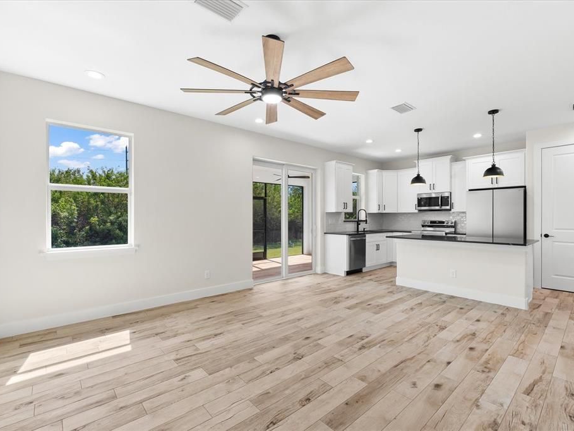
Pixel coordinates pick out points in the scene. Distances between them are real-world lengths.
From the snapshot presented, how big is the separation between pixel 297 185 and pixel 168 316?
363 centimetres

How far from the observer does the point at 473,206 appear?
5.63 m

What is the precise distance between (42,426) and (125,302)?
217 centimetres

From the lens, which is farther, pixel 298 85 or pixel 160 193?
pixel 160 193

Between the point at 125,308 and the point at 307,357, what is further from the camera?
the point at 125,308

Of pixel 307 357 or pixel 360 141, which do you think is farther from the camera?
pixel 360 141

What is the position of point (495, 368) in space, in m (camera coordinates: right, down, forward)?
(1.79, 1.30, 2.42)

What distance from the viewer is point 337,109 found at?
4202mm

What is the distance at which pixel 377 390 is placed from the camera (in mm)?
2142

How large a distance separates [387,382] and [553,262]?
4671 millimetres

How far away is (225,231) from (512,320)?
4.23m

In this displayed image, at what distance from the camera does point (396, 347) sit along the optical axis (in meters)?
2.82

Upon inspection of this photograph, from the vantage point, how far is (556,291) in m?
4.82

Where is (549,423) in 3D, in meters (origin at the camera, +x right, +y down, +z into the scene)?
(1.66, 1.31, 1.77)

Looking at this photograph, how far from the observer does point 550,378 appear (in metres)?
2.25

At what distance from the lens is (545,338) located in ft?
9.75

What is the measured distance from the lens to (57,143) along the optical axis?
3.58 metres

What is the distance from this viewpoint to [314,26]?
93.0 inches

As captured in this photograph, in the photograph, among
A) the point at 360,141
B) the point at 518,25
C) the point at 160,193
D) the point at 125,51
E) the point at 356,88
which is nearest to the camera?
the point at 518,25

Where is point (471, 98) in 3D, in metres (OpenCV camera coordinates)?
(2.43, -1.54, 3.74)

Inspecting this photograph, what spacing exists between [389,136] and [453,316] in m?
3.42

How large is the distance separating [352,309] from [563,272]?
3.90 metres

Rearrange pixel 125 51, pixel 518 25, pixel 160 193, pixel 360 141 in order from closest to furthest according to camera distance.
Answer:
1. pixel 518 25
2. pixel 125 51
3. pixel 160 193
4. pixel 360 141
